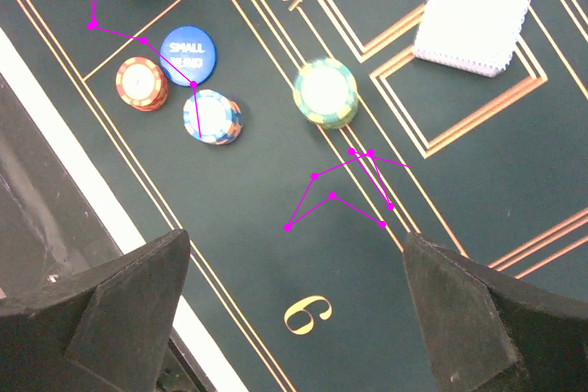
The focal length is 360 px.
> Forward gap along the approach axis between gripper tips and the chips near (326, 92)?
111 millimetres
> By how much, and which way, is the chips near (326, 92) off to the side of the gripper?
right 18 millimetres
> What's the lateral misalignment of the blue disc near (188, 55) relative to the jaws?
left 92 millimetres
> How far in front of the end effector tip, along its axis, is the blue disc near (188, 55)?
196 millimetres
